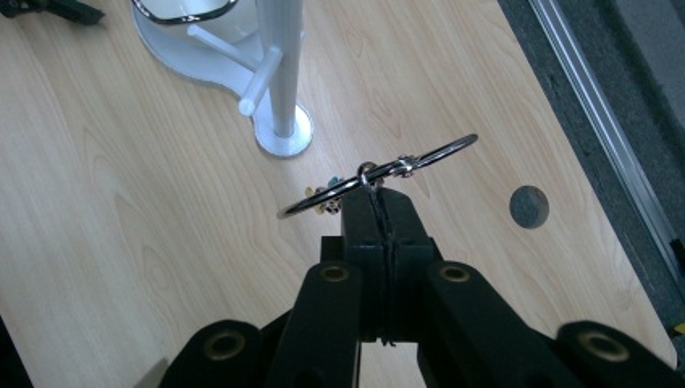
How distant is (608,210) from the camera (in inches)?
43.45

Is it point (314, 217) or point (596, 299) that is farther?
point (596, 299)

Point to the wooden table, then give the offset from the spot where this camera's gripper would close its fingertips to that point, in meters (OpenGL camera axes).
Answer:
(121,243), offset (-0.215, -0.040, -0.215)

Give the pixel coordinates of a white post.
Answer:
(283, 73)

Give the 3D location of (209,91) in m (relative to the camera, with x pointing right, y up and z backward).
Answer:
(-0.134, 0.103, -0.353)

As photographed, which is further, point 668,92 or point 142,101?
point 668,92

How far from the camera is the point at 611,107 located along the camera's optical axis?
3.718 ft

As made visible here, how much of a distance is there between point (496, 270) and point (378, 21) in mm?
305

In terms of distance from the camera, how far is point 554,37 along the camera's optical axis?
111.3 cm

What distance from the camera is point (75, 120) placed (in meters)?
0.330

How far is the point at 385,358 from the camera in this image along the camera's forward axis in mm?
357

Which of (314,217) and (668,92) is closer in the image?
(314,217)

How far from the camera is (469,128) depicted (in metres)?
0.394

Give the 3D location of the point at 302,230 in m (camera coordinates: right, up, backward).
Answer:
(-0.039, -0.037, -0.354)

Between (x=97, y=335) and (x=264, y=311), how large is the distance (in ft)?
0.490

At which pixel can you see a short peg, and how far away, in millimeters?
(260, 80), 152 millimeters

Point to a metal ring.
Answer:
(380,175)

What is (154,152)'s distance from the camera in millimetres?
339

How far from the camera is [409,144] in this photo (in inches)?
15.01

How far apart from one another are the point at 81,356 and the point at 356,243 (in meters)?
0.360

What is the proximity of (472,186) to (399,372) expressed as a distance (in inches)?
8.32
